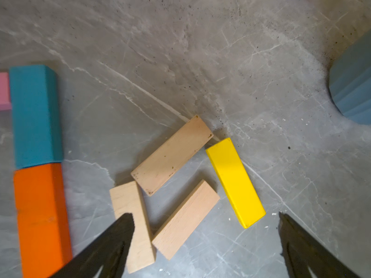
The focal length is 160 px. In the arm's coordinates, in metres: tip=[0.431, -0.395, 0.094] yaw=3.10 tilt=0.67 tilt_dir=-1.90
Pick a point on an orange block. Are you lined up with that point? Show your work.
Orange block: at (39, 188)
Going straight down, the gripper lands at: (188, 197)
Offset right in the picture ~ -0.132 m
Offset up in the picture ~ 0.015 m
Picture right, in the arm's axes = (cos(yaw), sin(yaw)) = (cos(3.10), sin(3.10)) = (-0.999, 0.042)
Picture up, in the arm's axes = (-sin(yaw), cos(yaw)) = (-0.042, -0.999)
Move = offset right * picture right + offset up * picture up = -0.132 * (-0.999, 0.042) + 0.015 * (-0.042, -0.999) = (0.131, -0.021) m
Goal = tip + move = (0.431, -0.395) + (0.131, -0.021) = (0.562, -0.416) m
Distance to move = sqrt(0.131**2 + (-0.021)**2) = 0.133 m
Lined up (within 0.02 m)? 0.133 >= 0.02, so no
